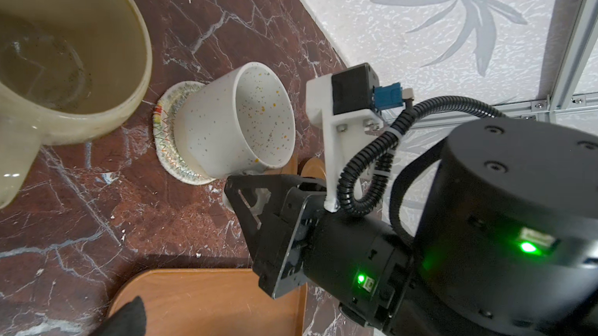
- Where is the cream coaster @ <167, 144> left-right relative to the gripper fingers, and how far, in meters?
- left: 0.101 m
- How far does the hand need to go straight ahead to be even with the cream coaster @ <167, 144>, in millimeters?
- 185 mm
